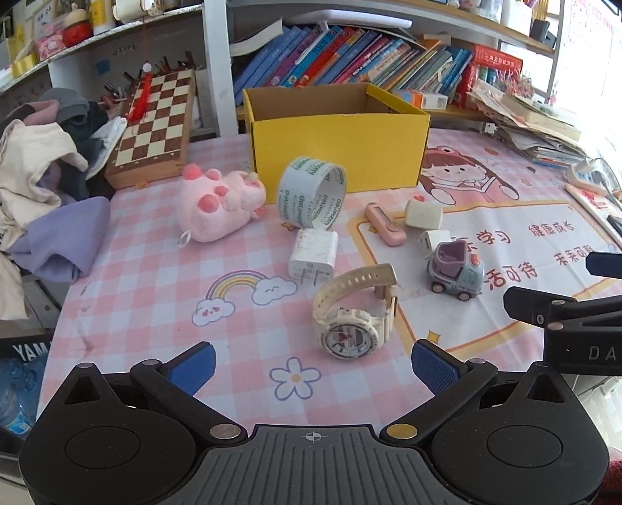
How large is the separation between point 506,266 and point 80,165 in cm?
61.3

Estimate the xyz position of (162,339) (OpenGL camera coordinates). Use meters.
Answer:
(-0.138, -0.079, -0.247)

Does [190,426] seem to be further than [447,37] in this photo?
No

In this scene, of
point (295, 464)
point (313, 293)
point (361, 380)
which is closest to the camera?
point (295, 464)

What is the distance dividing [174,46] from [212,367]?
34.94 inches

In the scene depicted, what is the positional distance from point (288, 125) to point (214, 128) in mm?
401

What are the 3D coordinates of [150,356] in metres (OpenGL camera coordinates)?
(-0.146, -0.092, -0.234)

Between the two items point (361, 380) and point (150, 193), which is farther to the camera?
point (150, 193)

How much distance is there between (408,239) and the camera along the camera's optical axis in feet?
1.14

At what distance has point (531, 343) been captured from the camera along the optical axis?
233 mm

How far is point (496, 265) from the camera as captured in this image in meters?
0.31

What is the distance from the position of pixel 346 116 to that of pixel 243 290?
9.16 inches

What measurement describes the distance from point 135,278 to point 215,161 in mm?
279

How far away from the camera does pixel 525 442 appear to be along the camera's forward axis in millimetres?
43

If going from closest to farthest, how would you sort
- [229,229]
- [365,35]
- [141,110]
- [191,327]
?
1. [191,327]
2. [229,229]
3. [141,110]
4. [365,35]

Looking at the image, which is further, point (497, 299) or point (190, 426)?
point (497, 299)

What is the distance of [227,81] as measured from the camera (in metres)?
0.52

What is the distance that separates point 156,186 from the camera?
0.45m

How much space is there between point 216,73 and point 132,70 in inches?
15.97

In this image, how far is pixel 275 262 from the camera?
0.32 m

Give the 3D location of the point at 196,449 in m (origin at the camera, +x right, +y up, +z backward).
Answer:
(-0.025, -0.041, -0.051)

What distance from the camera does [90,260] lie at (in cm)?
30.7

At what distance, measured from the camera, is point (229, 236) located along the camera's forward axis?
0.35m
